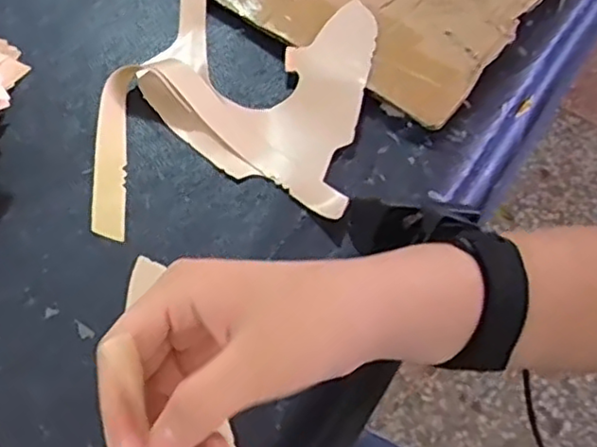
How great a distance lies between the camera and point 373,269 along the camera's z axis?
11.05 inches

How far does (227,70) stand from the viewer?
1.463 feet

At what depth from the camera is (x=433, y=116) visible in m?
0.419

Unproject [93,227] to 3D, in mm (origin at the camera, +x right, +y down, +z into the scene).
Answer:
(-122, 2, 371)

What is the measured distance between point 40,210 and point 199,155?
0.342 feet

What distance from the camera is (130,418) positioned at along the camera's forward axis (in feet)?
0.760

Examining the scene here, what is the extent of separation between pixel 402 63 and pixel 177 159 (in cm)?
16.5

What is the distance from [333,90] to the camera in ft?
1.404

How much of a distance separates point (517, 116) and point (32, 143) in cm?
33.4

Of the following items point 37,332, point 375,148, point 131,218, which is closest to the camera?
point 37,332

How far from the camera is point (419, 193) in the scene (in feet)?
1.324

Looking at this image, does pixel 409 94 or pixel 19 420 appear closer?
pixel 19 420

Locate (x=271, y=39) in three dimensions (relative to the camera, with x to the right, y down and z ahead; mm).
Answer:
(-19, -132, 449)

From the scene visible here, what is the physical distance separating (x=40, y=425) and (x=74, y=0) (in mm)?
307

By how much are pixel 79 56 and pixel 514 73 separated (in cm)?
30.3

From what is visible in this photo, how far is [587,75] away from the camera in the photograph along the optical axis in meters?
1.516

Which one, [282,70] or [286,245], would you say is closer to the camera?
[286,245]

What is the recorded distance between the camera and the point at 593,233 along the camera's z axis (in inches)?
14.03

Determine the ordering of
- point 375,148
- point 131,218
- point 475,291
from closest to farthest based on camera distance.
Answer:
point 475,291
point 131,218
point 375,148

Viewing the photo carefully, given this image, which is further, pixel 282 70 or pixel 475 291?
pixel 282 70

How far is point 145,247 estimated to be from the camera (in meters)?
0.373

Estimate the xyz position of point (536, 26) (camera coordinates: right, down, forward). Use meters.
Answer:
(0.171, -0.144, 0.484)

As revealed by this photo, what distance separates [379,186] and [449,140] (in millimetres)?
60
